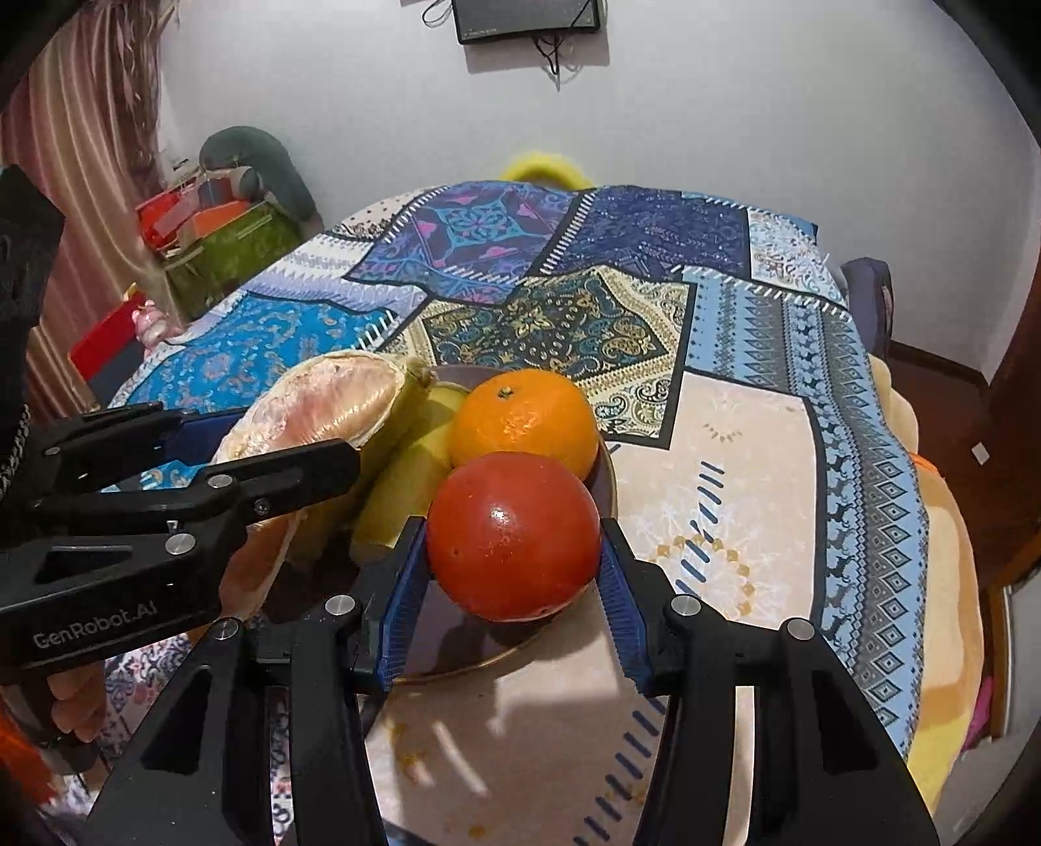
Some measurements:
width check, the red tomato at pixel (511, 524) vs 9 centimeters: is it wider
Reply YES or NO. NO
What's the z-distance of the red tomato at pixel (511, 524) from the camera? The red tomato at pixel (511, 524) sits about 9.3 centimeters away.
